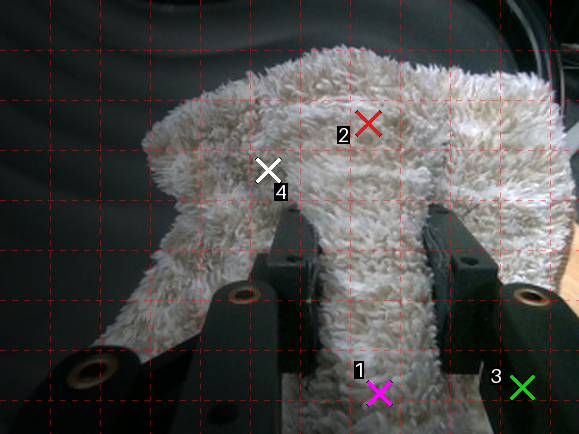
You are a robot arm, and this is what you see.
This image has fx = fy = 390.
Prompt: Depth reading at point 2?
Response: Looks like 0.112 m.

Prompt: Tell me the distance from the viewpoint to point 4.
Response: Around 0.135 m.

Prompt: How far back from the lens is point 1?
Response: 0.084 m or so.

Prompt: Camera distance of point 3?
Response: 0.064 m.

